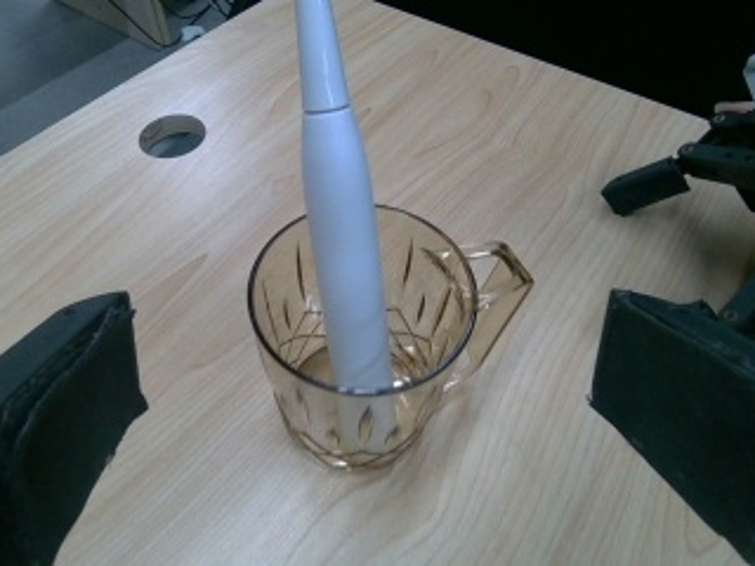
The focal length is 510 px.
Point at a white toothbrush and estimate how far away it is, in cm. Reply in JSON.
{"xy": [343, 237], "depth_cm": 16.9}
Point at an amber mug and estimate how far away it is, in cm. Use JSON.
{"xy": [423, 321], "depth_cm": 22.5}
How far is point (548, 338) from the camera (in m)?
0.271
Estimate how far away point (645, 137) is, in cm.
35.7
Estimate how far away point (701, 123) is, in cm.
36.3
